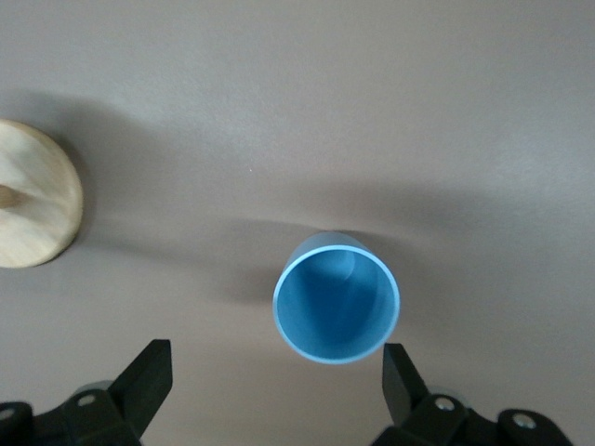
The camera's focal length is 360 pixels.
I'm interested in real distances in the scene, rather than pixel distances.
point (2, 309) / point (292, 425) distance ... 30.4 centimeters.
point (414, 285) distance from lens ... 33.0 centimeters.
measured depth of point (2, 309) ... 34.4 centimeters.
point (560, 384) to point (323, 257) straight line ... 26.2 centimeters.
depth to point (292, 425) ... 35.9 centimeters.
